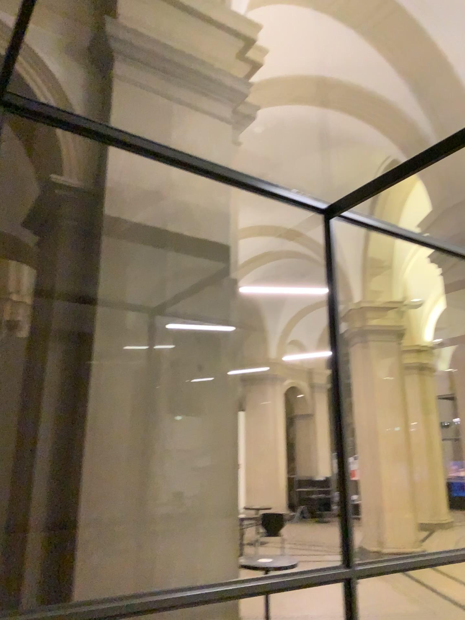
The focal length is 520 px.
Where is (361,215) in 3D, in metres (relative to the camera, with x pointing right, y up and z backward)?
(0.85, 0.58, -3.39)

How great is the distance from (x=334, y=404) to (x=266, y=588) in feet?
3.28

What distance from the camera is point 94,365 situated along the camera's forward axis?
2.66m

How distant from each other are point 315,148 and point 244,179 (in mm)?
431

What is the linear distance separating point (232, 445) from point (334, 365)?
2.63 feet

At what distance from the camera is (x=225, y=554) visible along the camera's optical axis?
9.64 ft

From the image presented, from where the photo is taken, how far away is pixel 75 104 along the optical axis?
2395 millimetres

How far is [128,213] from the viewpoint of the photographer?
2.97 metres

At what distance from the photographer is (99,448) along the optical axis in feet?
8.41

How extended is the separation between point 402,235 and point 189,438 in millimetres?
2070

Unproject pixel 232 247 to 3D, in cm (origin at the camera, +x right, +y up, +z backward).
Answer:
(1, 39, -355)

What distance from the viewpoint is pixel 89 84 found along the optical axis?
2.28m

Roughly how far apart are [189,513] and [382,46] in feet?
7.84

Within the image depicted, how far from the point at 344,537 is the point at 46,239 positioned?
7.73 feet

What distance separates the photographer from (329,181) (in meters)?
3.13

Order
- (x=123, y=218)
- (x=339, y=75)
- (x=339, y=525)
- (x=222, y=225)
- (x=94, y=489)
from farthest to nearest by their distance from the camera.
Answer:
(x=222, y=225), (x=123, y=218), (x=339, y=525), (x=94, y=489), (x=339, y=75)

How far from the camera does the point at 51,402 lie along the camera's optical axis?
265cm

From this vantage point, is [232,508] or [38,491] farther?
[232,508]

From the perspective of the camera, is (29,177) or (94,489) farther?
(29,177)

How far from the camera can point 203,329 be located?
10.1ft

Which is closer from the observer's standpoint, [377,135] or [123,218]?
[377,135]

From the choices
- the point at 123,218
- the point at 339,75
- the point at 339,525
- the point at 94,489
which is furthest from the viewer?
the point at 123,218

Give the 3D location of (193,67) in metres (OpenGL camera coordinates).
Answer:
(-0.16, 0.99, -2.16)
